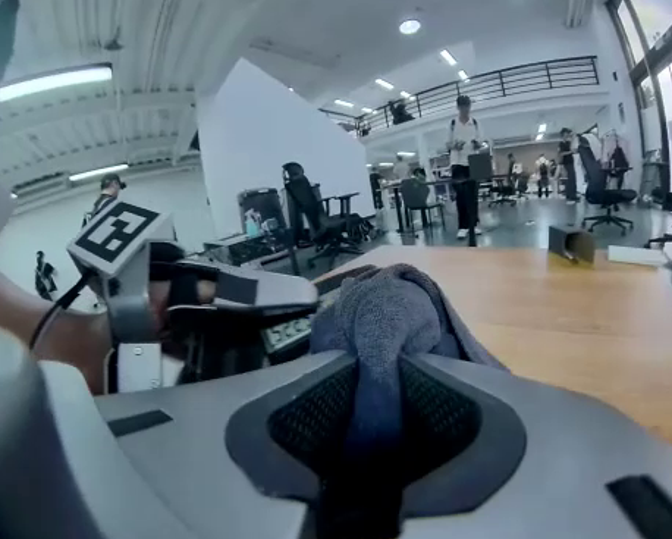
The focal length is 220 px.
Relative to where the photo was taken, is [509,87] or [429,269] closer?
[429,269]

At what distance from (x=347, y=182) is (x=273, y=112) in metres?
2.124

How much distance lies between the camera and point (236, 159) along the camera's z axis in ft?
9.230

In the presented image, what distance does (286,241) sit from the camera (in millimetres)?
1750

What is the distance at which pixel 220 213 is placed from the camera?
2.768 meters

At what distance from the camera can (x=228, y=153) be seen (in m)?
2.703

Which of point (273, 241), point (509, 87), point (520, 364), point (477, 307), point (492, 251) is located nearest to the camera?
point (520, 364)

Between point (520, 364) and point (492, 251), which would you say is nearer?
point (520, 364)

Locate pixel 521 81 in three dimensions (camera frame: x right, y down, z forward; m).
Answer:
(4.316, -4.568, 2.988)

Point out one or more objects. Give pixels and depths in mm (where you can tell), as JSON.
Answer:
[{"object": "cloth", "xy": [382, 312]}, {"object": "calculator keys", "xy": [285, 337], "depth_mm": 163}]

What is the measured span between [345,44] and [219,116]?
4.871 metres

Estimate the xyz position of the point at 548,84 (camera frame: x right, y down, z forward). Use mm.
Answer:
(4727, -4276, 2532)

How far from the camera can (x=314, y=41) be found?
4.306 m

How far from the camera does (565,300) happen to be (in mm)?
297

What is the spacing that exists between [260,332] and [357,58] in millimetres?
7814

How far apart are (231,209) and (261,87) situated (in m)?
2.143

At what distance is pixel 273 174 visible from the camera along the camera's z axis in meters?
3.297

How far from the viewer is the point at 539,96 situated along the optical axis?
2705 mm
